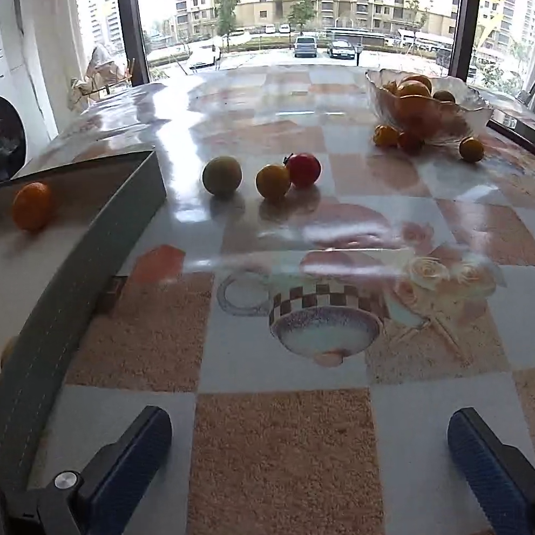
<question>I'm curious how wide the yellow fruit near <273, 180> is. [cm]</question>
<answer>Looks like 2.0 cm.</answer>
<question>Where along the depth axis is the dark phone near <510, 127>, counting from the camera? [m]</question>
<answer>Its depth is about 0.304 m.</answer>
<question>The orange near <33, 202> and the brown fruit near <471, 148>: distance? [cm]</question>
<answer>approx 34.6 cm</answer>
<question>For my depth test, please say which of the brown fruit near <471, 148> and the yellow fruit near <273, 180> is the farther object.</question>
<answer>The brown fruit sits farther back.</answer>
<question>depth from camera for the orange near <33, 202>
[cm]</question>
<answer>It's 16.9 cm away.</answer>
